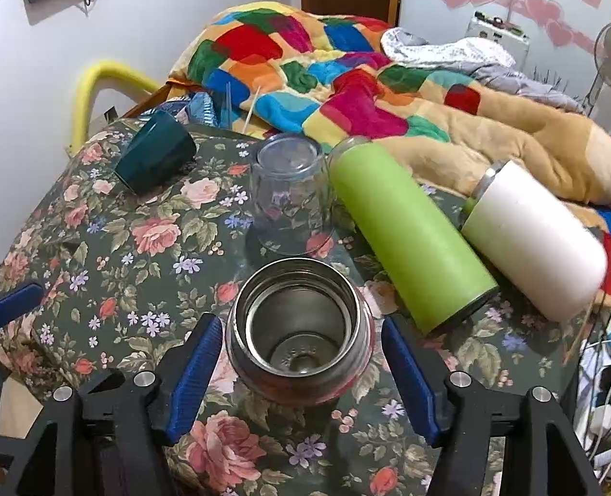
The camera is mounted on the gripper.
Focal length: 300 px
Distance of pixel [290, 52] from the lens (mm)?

Along the camera's viewing axis, pixel [290, 52] is 658 mm out.

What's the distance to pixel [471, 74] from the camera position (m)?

The camera is separated from pixel [471, 74] by 0.569 m.

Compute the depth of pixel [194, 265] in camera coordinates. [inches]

From the viewpoint of this photo, pixel [194, 265] is 10.2 in away.

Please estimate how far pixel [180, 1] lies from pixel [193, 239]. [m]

The distance from pixel [180, 1] to pixel [193, 239] is 1.681 m.

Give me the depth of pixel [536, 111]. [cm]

Relative to the camera, pixel [536, 111] sits at a depth of 44.1 cm.

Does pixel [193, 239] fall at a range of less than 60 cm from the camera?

Yes

